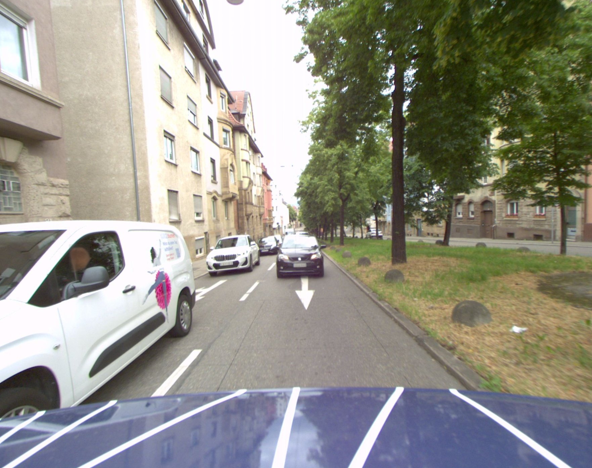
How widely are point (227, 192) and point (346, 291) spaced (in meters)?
20.7

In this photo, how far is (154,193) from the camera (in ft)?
47.5

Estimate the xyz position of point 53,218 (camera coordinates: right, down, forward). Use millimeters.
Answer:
(-6763, -436, 8539)

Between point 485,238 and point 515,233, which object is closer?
point 515,233

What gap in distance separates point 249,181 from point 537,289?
34297 mm

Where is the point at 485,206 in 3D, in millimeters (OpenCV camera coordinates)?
(18944, -2729, 30559)

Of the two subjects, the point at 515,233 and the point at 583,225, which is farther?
the point at 515,233

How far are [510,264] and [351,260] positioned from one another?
6804mm

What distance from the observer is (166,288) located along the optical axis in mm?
4261

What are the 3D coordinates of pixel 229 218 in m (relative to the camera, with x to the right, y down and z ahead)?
(-6.44, -1.44, 29.67)

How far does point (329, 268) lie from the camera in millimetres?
13202

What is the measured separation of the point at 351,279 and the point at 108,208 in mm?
11559

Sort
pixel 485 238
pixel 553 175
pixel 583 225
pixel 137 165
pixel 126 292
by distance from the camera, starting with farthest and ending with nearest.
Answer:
pixel 485 238
pixel 583 225
pixel 137 165
pixel 553 175
pixel 126 292

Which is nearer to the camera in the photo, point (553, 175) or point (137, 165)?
point (553, 175)

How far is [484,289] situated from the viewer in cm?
607

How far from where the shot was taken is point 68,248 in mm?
2712

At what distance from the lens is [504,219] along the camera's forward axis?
2727cm

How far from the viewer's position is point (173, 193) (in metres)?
16.8

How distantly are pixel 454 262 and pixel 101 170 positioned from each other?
15.1 metres

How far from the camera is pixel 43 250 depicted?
258cm

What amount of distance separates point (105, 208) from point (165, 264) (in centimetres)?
1188

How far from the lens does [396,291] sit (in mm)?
6871

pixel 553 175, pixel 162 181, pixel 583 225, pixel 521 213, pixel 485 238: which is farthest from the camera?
pixel 485 238
